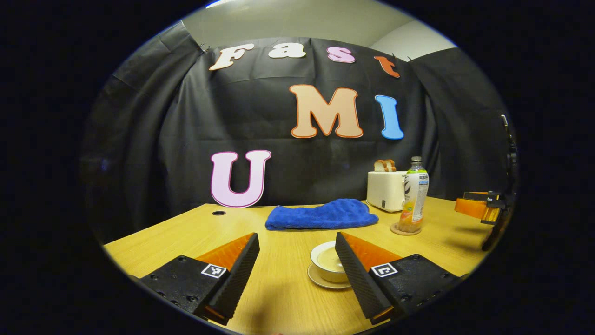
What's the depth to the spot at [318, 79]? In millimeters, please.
681 millimeters
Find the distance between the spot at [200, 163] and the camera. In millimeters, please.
617 millimeters
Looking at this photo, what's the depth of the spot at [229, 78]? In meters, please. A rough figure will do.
0.63 meters
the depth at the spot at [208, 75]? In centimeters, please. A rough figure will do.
61 centimeters
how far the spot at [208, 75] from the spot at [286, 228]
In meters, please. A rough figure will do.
1.00 meters
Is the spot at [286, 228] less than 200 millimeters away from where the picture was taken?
No
